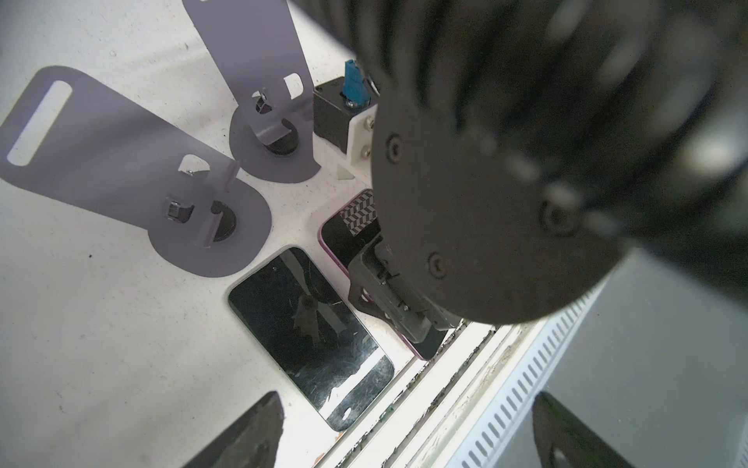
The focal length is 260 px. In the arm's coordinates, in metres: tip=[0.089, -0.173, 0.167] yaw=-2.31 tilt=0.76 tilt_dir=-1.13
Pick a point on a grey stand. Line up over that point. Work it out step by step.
Grey stand: at (247, 30)
Where the gripper would land: (339, 348)
Gap right in the image ≈ -0.077 m
Gap up in the image ≈ 0.190 m
Image right, in the arm's axes = (cos(yaw), sin(yaw)) = (cos(-2.31), sin(-2.31)) = (-0.674, -0.739)
Image up, in the arm's axes = (-sin(yaw), cos(yaw)) = (0.739, -0.674)
Move = gap right × image right + gap up × image up = -0.077 × (-0.674, -0.739) + 0.190 × (0.739, -0.674) = (0.192, -0.071) m
Goal = tip + move = (0.089, -0.173) + (0.192, -0.071) = (0.281, -0.244) m
Length of the move = √(0.192² + (-0.071)²) = 0.205 m
Lined up already (within 0.02 m)? 0.205 ≥ 0.02, so no
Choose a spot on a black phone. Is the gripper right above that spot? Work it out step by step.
Black phone: at (286, 303)
Where the gripper would land: (339, 348)
Gap right in the image ≈ -0.047 m
Gap up in the image ≈ 0.037 m
Image right, in the arm's axes = (cos(yaw), sin(yaw)) = (cos(-2.31), sin(-2.31)) = (-0.674, -0.739)
Image up, in the arm's axes = (-sin(yaw), cos(yaw)) = (0.739, -0.674)
Move = gap right × image right + gap up × image up = -0.047 × (-0.674, -0.739) + 0.037 × (0.739, -0.674) = (0.059, 0.010) m
Goal = tip + move = (0.089, -0.173) + (0.059, 0.010) = (0.148, -0.163) m
Length of the move = √(0.059² + 0.010²) = 0.060 m
Lined up (within 0.02 m)? 0.060 ≥ 0.02, so no
